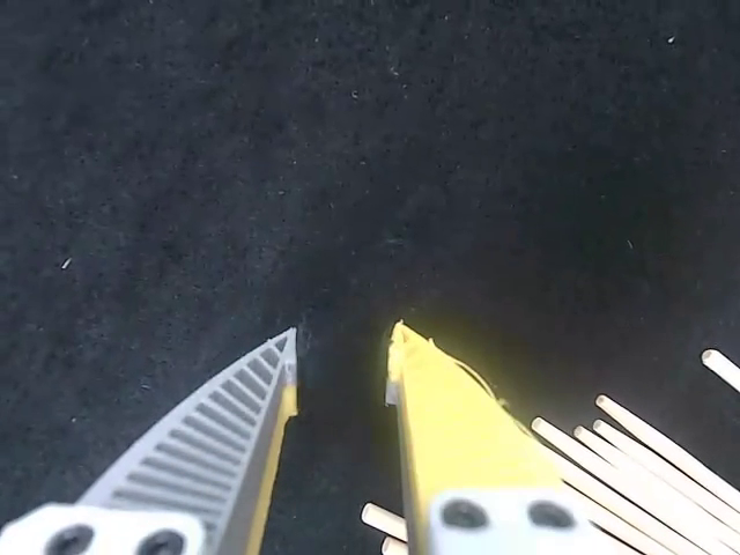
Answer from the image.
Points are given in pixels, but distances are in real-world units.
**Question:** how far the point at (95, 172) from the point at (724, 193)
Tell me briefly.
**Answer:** Best guess: 0.188 meters.

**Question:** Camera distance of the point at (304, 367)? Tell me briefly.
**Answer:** Approximately 0.154 meters.

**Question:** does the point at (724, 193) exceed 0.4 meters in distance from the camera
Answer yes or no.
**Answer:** no

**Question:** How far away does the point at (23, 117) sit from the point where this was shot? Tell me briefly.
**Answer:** It's about 0.145 meters away.

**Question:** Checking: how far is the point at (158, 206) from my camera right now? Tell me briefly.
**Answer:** I'd estimate 0.149 meters.

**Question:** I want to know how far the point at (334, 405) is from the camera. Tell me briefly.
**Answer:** Estimated at 0.155 meters.

